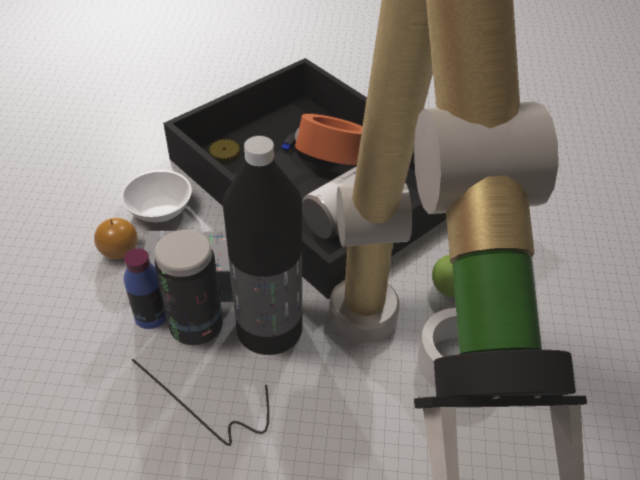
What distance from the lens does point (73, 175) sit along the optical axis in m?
1.172

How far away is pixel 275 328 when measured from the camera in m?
0.893

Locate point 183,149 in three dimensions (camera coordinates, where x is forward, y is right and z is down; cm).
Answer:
(113.7, -21.6, -14.4)

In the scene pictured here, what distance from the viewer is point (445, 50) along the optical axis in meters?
0.455

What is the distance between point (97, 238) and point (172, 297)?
210 mm

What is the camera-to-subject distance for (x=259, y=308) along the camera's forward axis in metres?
0.863

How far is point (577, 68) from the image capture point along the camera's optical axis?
1415mm

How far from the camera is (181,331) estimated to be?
0.916 metres

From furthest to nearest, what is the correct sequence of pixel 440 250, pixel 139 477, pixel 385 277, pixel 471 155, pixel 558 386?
pixel 440 250, pixel 385 277, pixel 139 477, pixel 471 155, pixel 558 386

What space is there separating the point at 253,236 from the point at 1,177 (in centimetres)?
60.1

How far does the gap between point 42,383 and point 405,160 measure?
53.6 cm

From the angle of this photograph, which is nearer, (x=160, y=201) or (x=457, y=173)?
(x=457, y=173)

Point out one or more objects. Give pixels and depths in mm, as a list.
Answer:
- bowl (156, 195): 1134 mm
- gear (225, 151): 1197 mm

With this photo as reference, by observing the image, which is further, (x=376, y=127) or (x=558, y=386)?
(x=376, y=127)

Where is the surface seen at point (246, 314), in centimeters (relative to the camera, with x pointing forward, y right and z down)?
(88.2, -9.0, 9.2)

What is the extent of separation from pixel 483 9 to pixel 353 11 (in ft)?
3.855

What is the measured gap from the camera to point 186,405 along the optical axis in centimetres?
87.9

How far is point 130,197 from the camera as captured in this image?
3.630 ft
